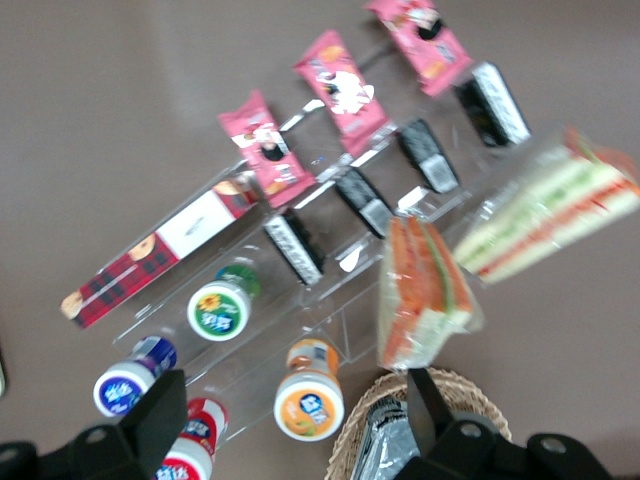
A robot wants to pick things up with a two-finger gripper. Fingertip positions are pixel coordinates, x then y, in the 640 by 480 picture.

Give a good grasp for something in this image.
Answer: [[399, 173], [444, 143]]

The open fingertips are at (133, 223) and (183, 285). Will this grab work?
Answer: Yes

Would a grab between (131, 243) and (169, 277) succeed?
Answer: Yes

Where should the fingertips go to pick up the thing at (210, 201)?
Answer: [[143, 229], [179, 273]]

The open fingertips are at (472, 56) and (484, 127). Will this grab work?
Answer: No

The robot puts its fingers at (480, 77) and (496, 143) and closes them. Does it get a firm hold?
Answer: No

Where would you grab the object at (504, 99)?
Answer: [[457, 124], [520, 97]]

